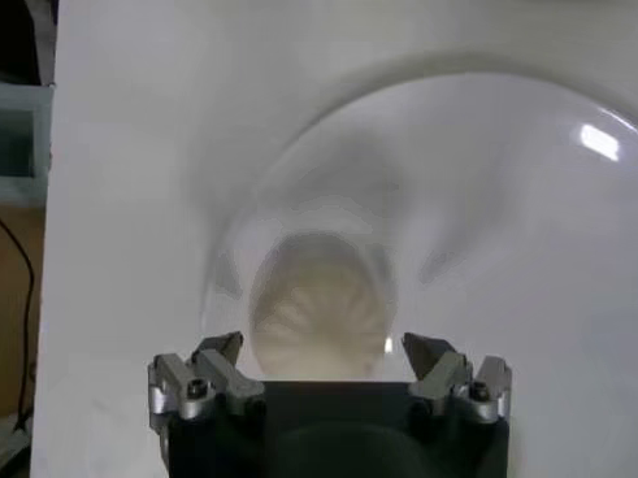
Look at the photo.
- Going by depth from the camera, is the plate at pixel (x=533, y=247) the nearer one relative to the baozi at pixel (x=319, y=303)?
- nope
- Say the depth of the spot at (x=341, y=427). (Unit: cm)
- The estimated depth of the spot at (x=341, y=427) from the camera is 13.9 centimeters.
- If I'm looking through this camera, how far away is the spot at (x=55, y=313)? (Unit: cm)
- The range from the camera to the spot at (x=55, y=313) is 27.5 centimeters.
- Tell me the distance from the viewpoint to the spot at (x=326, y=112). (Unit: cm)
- The z-distance from the camera to the spot at (x=326, y=112) is 27.3 centimeters.
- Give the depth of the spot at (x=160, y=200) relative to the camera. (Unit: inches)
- The spot at (x=160, y=200) appears at a camera distance of 10.8 inches.
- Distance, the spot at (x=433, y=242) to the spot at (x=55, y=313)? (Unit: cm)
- Measured in 3D, the distance from the spot at (x=433, y=242) to the spot at (x=55, y=313) is 25.3 centimeters.
